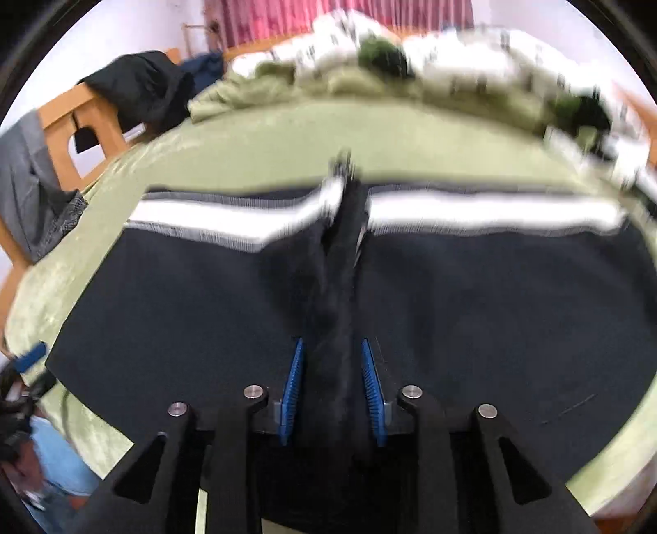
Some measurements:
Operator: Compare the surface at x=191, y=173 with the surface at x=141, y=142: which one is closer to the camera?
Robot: surface at x=191, y=173
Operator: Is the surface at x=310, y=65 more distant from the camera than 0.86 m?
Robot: No.
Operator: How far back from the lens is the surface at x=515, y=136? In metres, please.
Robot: 0.440
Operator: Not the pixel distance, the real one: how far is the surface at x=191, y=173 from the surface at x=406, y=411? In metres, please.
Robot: 0.454
